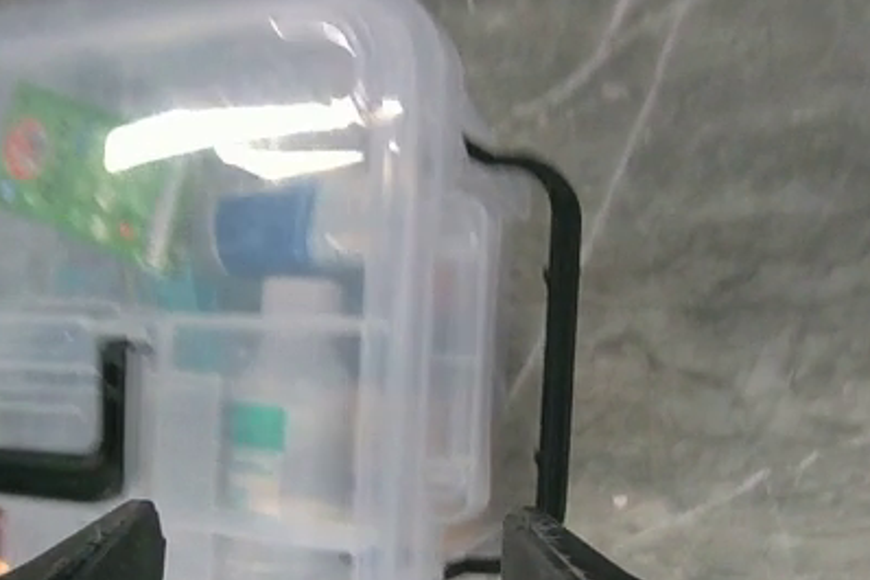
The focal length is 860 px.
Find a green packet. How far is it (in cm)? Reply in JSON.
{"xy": [49, 178], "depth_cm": 21.8}
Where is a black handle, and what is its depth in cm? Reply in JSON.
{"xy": [25, 473], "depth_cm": 21.0}
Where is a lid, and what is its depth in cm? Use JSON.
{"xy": [92, 250], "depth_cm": 21.1}
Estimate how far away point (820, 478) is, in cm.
26.4
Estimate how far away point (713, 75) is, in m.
0.273
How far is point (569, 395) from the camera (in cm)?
29.2
